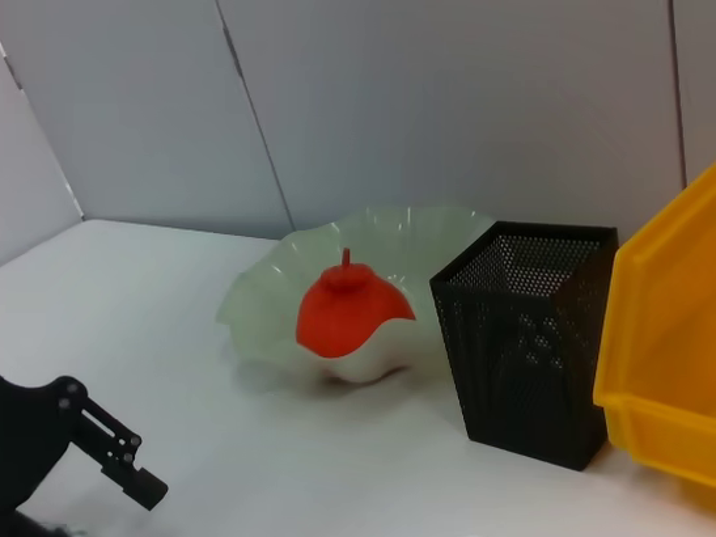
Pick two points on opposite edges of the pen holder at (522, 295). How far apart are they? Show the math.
True size ~ 12.8 cm
Edges: (512, 451), (526, 225)
Apparent size = sqrt((526 - 512)**2 + (451 - 225)**2) = 226 px
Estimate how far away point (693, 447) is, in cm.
35.5
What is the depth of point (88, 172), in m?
1.033
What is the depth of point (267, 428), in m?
0.542
